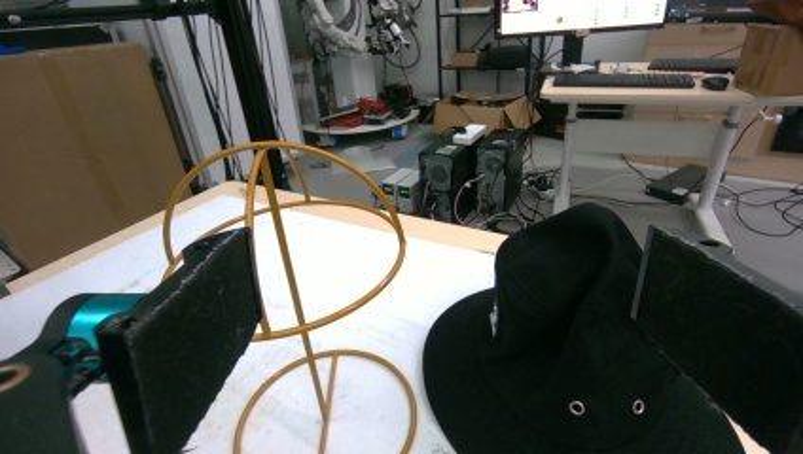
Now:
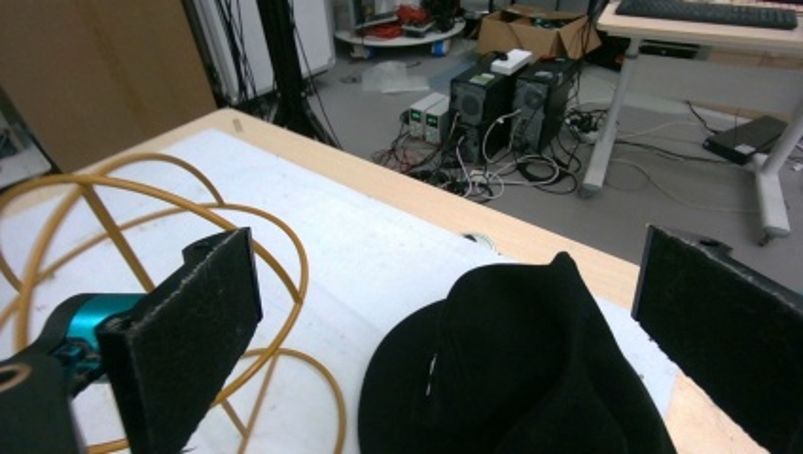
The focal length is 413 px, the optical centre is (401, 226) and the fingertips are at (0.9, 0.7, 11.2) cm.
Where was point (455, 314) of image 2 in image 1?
[508, 260]
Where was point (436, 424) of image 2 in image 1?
[508, 348]
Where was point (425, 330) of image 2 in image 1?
[475, 303]
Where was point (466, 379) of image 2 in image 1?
[532, 296]
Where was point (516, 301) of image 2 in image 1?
[558, 239]
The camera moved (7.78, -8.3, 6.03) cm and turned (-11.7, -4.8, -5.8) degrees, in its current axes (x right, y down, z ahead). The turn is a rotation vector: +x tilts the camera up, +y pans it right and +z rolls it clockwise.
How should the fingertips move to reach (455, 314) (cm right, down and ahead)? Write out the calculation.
In image 1: (508, 260)
Lens distortion: small
Without the rotation = (508, 260) rotated by (11.7, 4.8, 5.8) degrees = (546, 188)
Shift in y = 188 - 314 = -126 px
Pixels from centre = 188 - 226 = -38 px
Depth = (focal length × move down - pixels from centre × move ahead) / shift = (413 × (-8.3) - (-38) × 6.03) / (-126) = (-3427.9 - (-229.14)) / (-126) = -3198.76 / (-126) = 25.4 cm
Right of the camera = (x - centre x) × depth / focal length = (455 - 401) × 25.4 / 413 = 3.3 cm
Down from the camera = (y - centre y) × depth / focal length = (314 - 226) × 25.4 / 413 = 5.4 cm
From the fingertips = (right, down, depth) - fingertips = (3.3, 5.4, 25.4) - (0.9, 0.7, 11.2) = (2.4, 4.7, 14.2) cm
Between the fingers? no
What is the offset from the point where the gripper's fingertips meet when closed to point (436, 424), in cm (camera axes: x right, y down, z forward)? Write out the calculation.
In image 1: (508, 348)
Lens distortion: small
Without the rotation = (508, 348) rotated by (11.7, 4.8, 5.8) degrees = (532, 274)
Shift in y = 274 - 424 = -150 px
Pixels from centre = 274 - 226 = 48 px
Depth = (focal length × move down - pixels from centre × move ahead) / shift = (413 × (-8.3) - 48 × 6.03) / (-150) = (-3427.9 - 289.44) / (-150) = -3717.34 / (-150) = 24.8 cm
Right of the camera = (x - centre x) × depth / focal length = (436 - 401) × 24.8 / 413 = 2.1 cm
Down from the camera = (y - centre y) × depth / focal length = (424 - 226) × 24.8 / 413 = 11.9 cm
From the fingertips = (right, down, depth) - fingertips = (2.1, 11.9, 24.8) - (0.9, 0.7, 11.2) = (1.2, 11.2, 13.6) cm
Between the fingers? no
